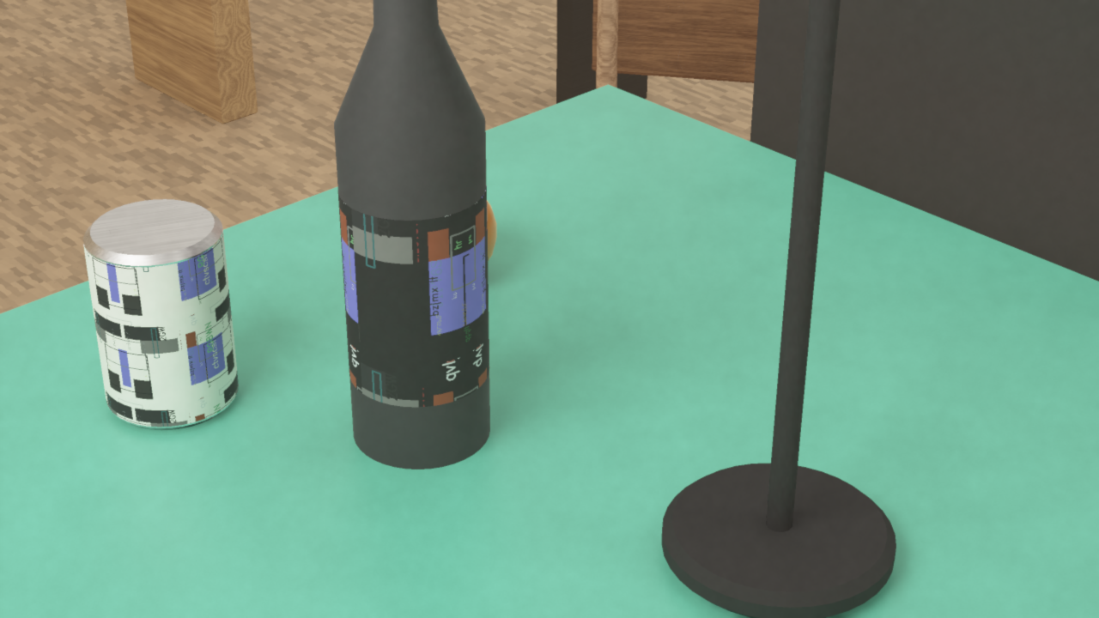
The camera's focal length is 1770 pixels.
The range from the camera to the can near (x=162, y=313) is 0.94 m.
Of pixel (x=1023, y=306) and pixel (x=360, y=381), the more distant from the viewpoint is pixel (x=1023, y=306).
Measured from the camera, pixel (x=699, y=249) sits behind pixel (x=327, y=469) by 0.22 m.
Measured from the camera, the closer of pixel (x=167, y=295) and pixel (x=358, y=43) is pixel (x=167, y=295).
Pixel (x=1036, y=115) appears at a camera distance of 1.36 m.
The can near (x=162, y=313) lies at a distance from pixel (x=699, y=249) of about 0.38 m.
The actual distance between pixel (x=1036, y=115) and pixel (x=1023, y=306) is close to 0.30 m.
